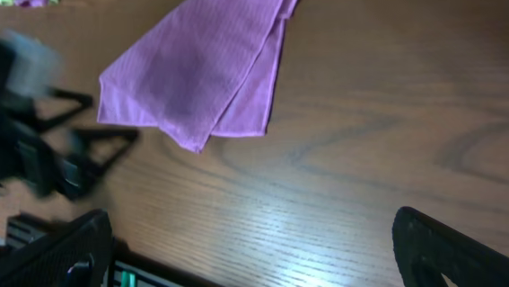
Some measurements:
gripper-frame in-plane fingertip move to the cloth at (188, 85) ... left 8 cm / down 4 cm
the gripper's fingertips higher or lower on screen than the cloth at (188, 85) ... lower
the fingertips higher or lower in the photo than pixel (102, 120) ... lower
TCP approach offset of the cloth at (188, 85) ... 29 cm
